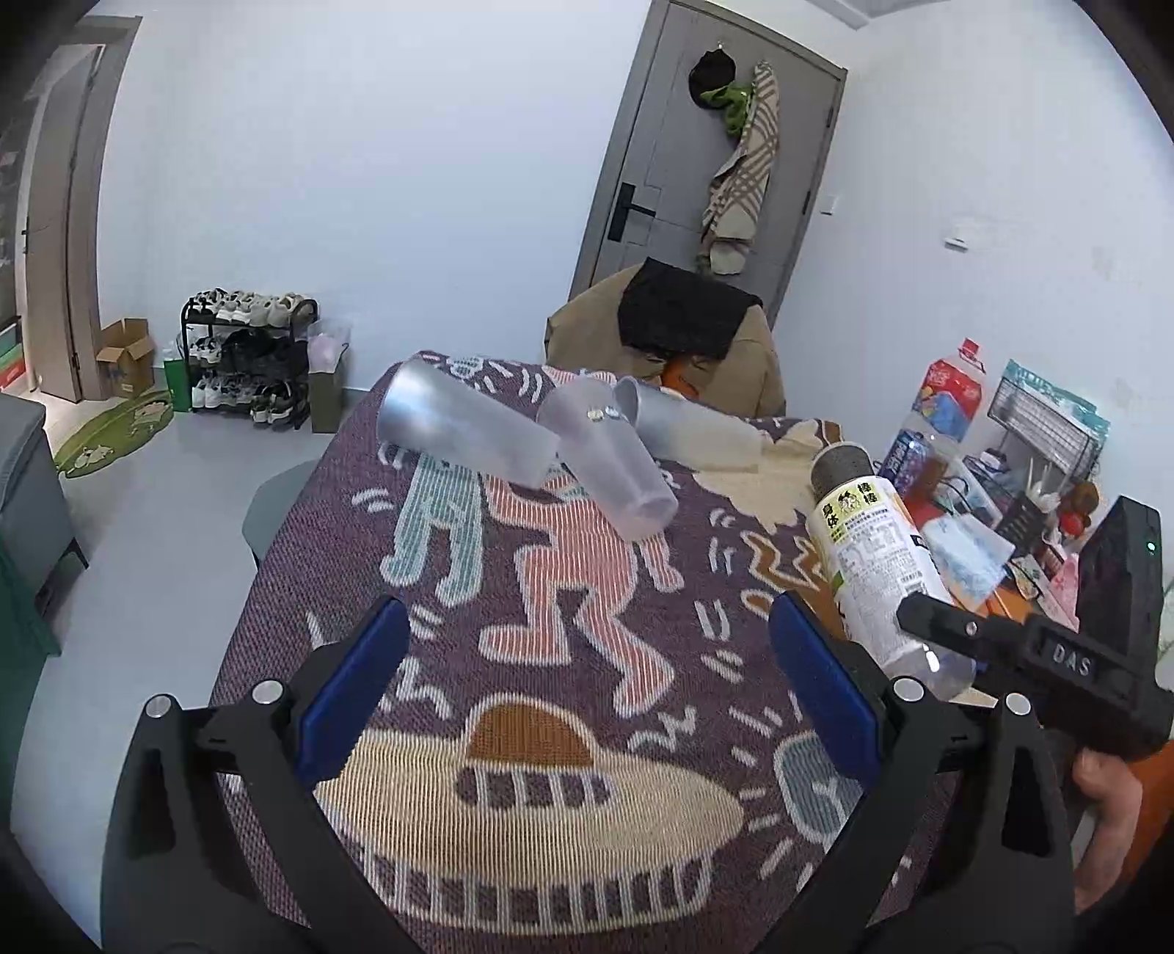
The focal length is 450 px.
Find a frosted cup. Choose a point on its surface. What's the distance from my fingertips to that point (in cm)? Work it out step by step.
Where the fingertips would meet: at (586, 588), depth ≈ 13.1 cm
Frosted cup: at (430, 412), depth ≈ 35.8 cm
Forward = object depth − fingertip depth = 35.8 − 13.1 = 22.7 cm
Right of the fingertips ≈ -13.0 cm
Down from the fingertips ≈ -8.4 cm
Distance = √(forward² + right² + down²) = √(22.7² + (-13.0)² + (-8.4)²) = 27.5 cm
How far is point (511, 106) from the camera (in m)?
1.221
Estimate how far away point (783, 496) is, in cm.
50.8
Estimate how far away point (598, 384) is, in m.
0.439
